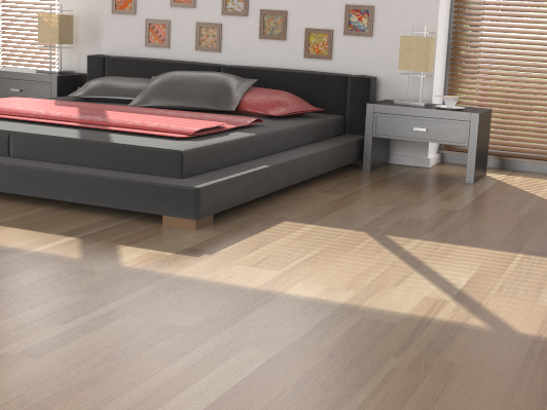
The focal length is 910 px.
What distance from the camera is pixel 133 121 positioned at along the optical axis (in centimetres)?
455

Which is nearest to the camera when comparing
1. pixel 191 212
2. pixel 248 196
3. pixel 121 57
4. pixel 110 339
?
pixel 110 339

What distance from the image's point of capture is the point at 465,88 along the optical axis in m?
6.00

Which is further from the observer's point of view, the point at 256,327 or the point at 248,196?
the point at 248,196

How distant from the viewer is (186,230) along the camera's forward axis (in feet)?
12.7

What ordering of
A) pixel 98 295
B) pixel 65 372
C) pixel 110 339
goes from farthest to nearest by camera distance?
pixel 98 295 → pixel 110 339 → pixel 65 372

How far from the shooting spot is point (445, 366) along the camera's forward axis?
2455 mm

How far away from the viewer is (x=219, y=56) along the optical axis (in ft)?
21.0

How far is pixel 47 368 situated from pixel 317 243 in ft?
5.30

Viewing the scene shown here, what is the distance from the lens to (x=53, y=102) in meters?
5.45

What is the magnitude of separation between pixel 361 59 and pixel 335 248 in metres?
2.58

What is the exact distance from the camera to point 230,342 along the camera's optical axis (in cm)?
258

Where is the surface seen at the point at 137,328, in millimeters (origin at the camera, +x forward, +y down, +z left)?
(2665, 354, 390)

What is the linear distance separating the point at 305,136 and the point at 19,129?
5.41ft

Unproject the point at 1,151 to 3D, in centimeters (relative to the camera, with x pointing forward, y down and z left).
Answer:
(440, -25, 128)

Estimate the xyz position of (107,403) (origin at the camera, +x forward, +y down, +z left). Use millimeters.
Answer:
(2155, 459, 383)

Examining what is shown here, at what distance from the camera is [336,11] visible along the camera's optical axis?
19.7 ft

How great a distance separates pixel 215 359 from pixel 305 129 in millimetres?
2977

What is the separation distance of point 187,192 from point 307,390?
67.8 inches

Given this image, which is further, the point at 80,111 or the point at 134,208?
the point at 80,111

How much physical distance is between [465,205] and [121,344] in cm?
263

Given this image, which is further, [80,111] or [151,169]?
[80,111]

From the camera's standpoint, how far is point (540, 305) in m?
3.03
